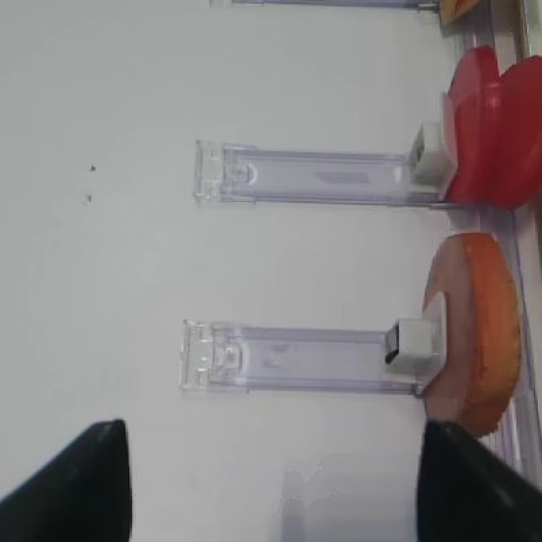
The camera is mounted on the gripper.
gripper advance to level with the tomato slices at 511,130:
0.246 m.
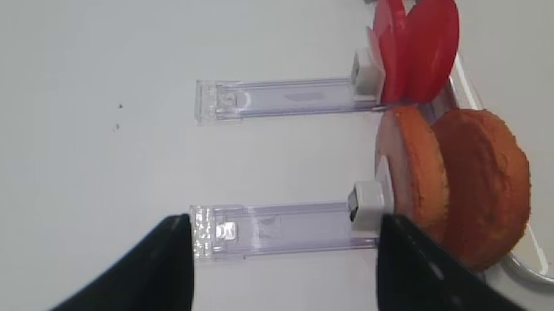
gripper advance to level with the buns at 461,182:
0.144 m.
